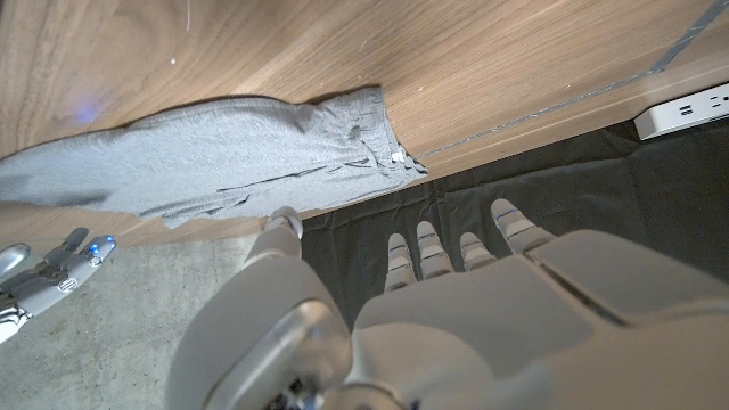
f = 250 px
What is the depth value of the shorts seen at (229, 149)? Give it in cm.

28.4 cm

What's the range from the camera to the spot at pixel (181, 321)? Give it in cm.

92.7 cm

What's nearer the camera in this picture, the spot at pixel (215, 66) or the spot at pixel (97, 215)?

the spot at pixel (215, 66)

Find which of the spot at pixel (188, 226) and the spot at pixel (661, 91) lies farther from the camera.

the spot at pixel (188, 226)

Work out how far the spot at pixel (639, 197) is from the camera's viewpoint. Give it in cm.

51.7 cm

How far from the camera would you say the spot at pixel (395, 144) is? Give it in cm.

37.0 cm

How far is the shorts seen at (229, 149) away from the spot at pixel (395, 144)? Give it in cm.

21.8 cm

